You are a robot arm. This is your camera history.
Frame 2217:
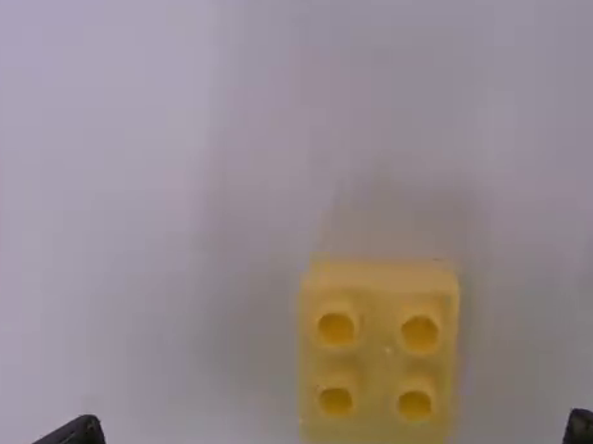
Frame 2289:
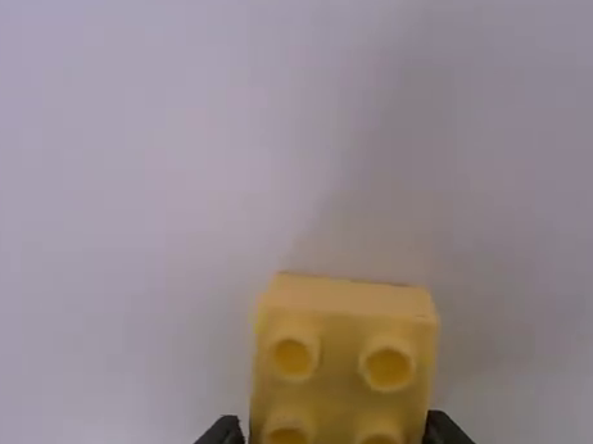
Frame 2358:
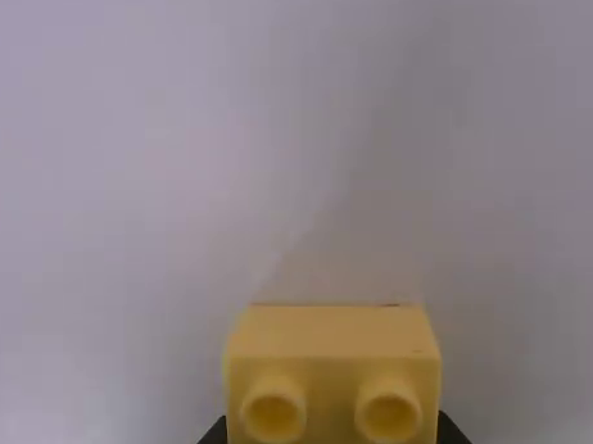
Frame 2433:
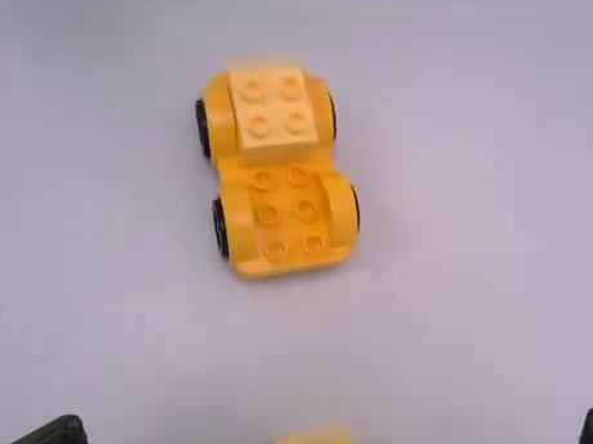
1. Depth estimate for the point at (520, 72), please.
0.287 m.
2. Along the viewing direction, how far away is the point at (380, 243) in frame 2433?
0.241 m.
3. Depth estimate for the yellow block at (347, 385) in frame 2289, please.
0.084 m.
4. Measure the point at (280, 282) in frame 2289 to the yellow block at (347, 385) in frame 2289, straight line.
0.024 m.
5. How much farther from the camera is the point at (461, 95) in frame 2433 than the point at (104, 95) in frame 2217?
0.158 m.
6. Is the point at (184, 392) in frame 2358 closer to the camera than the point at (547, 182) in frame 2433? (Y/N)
Y.
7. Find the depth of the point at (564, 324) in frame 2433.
0.239 m.
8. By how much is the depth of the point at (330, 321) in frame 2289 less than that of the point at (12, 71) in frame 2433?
0.162 m.
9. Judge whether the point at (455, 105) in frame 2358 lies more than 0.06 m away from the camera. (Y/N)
Y.
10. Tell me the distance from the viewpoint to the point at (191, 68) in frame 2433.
0.259 m.
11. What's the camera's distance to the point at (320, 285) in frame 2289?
0.096 m.
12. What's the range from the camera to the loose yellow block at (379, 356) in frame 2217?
0.097 m.
